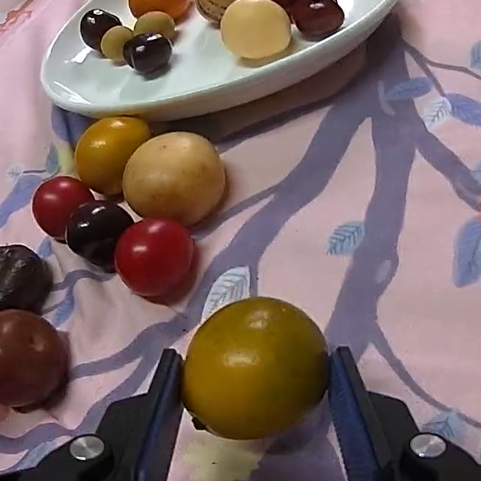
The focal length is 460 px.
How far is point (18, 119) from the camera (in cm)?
31.0
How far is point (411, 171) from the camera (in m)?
0.184
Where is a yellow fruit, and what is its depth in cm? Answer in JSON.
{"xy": [255, 369], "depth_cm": 10.5}
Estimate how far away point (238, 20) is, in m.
0.229
